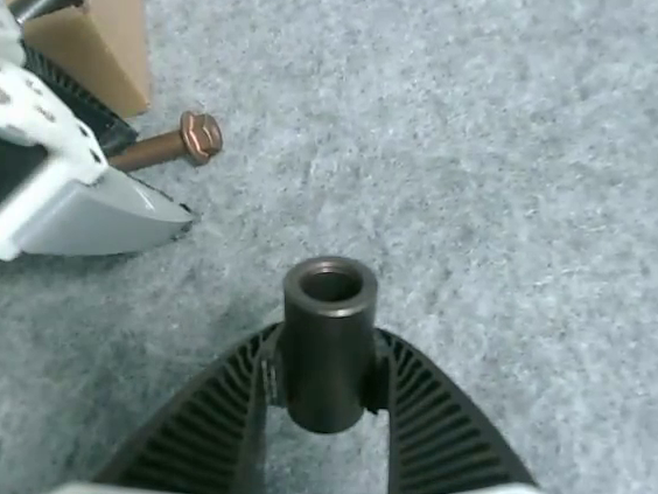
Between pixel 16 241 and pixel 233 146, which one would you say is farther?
pixel 233 146

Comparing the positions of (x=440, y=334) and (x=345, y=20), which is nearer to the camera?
(x=440, y=334)

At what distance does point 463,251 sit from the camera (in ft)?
0.573

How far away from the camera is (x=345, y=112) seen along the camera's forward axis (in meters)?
0.211

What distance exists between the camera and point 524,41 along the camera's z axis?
21.1 cm

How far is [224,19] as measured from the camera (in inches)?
9.80

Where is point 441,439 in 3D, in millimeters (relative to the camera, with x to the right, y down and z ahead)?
(19, 32, 88)

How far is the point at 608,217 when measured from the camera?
0.559 feet

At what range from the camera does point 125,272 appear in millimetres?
198

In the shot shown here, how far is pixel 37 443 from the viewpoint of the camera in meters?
0.175

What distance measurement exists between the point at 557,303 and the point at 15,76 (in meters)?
0.157

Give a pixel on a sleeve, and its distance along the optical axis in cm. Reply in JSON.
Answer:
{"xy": [328, 333], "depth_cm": 10.5}

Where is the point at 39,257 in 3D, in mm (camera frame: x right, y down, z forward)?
(-111, 4, 208)

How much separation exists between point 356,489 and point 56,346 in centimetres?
11.5

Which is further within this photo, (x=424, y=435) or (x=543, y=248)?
(x=543, y=248)

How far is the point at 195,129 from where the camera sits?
0.204m

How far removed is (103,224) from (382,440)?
0.330 feet

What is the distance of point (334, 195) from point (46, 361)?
11.6 centimetres
